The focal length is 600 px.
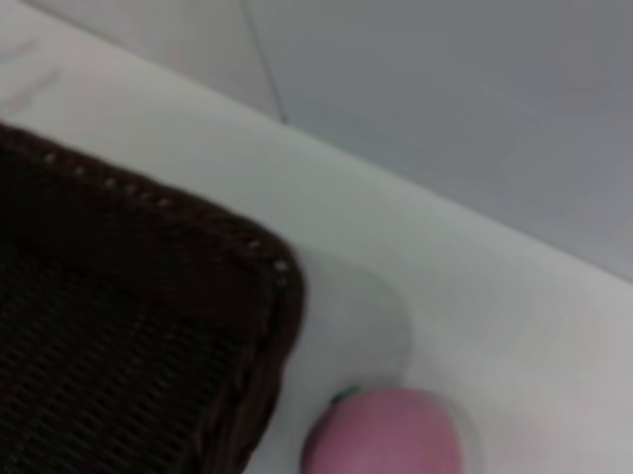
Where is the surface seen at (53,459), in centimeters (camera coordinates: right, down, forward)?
(-17.6, 14.5, 39.5)

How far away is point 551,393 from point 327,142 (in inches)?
9.95

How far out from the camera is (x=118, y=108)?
0.541 meters

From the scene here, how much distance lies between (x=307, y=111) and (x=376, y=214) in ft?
0.328

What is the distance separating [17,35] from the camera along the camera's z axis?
2.026ft

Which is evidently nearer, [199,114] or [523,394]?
[523,394]

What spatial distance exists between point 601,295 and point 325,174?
224mm

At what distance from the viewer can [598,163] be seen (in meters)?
0.357

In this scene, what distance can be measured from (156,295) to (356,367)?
155 millimetres

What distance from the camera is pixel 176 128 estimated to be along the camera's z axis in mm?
523

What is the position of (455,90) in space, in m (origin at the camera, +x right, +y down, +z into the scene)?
(0.082, -0.092, 0.372)

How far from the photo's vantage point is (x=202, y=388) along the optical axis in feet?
1.338

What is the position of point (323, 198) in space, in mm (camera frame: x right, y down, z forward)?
(1, -32, 481)

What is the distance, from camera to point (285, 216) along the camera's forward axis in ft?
1.558

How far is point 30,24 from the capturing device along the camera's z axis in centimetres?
62.3

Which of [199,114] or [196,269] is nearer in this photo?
[196,269]

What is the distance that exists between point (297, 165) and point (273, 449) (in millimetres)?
224

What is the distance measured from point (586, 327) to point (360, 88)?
0.224 meters

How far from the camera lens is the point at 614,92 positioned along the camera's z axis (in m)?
0.307

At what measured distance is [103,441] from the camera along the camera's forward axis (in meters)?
0.397
